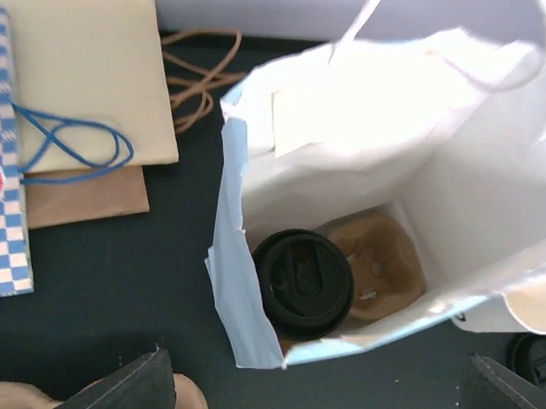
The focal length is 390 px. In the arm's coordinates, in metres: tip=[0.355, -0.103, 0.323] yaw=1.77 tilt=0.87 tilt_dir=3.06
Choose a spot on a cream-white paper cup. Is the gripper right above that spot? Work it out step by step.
Cream-white paper cup: at (540, 308)
Going straight down, the gripper lands at: (217, 391)
Offset right in the picture ≈ 0.315 m
Offset up in the picture ≈ 0.082 m
Picture right, in the arm's axes = (cos(yaw), sin(yaw)) = (cos(1.77), sin(1.77)) = (-0.198, 0.980)
Picture up, in the arm's axes = (-sin(yaw), cos(yaw)) = (-0.980, -0.198)
Move = offset right * picture right + offset up * picture up = 0.315 * (-0.198, 0.980) + 0.082 * (-0.980, -0.198) = (-0.143, 0.292) m
New position = tip + move = (0.355, -0.103) + (-0.143, 0.292) = (0.212, 0.189) m
Length of the move = sqrt((-0.143)^2 + 0.292^2) = 0.325 m
Lined up (within 0.02 m)? 0.325 >= 0.02, so no
